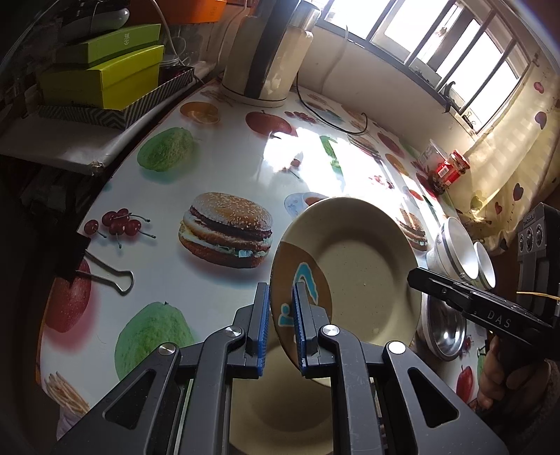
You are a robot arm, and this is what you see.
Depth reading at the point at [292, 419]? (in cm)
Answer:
roughly 13.9 cm
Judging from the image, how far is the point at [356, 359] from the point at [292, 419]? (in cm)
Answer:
roughly 14.5 cm
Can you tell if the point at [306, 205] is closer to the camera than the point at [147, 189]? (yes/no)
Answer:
no
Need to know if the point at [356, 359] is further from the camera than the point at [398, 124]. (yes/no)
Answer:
no
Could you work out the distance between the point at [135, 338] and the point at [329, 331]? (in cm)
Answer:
roughly 15.8 cm
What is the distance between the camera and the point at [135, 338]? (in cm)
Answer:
roughly 13.5 cm
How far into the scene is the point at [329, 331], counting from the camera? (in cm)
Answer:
roughly 7.7 cm
